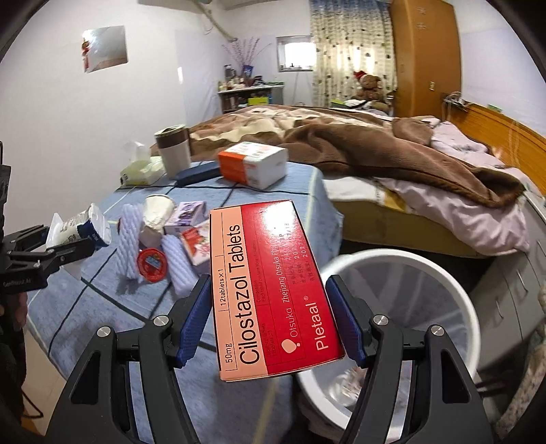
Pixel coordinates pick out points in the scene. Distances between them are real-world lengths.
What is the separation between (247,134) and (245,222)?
805mm

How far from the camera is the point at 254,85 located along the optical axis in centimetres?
213.6

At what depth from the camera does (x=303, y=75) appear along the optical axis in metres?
2.135

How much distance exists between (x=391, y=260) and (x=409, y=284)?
5.7 cm

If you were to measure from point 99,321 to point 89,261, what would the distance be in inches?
6.10

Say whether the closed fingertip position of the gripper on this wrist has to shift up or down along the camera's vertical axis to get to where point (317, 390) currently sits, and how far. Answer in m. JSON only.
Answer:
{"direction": "down", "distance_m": 0.105}

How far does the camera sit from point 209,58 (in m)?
1.828

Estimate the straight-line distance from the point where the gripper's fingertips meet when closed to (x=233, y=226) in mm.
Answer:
43

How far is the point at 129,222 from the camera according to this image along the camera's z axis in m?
0.257

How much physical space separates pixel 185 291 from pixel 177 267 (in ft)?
0.115

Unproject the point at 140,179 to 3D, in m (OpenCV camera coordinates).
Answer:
(-0.354, -0.133, 0.501)

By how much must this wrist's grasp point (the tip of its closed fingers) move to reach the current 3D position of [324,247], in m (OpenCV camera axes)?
(0.105, 0.002, 0.256)

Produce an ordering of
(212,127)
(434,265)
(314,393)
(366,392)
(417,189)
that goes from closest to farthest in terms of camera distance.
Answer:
(366,392) < (314,393) < (434,265) < (417,189) < (212,127)

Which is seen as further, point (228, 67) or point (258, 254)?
point (228, 67)

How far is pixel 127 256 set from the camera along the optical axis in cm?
24.3

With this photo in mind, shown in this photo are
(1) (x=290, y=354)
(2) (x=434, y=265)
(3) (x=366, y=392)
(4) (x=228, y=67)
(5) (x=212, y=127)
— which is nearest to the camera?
(3) (x=366, y=392)

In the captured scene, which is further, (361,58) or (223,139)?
(361,58)

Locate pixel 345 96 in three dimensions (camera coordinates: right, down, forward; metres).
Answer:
(0.956, -1.604, 2.103)

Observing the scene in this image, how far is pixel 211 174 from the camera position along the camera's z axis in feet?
1.591

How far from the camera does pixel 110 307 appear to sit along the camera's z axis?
21.9 centimetres

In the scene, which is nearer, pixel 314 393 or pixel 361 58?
pixel 314 393

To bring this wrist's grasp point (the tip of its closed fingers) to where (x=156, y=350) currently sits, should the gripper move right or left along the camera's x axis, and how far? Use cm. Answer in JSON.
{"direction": "left", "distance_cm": 3.9}

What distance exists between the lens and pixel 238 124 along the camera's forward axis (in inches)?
42.08

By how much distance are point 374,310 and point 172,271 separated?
318 millimetres

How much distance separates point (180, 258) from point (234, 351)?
19.5 cm

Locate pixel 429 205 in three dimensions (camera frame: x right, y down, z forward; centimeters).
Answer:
(48.4, -6.6, 49.2)

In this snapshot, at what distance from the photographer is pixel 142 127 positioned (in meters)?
1.367
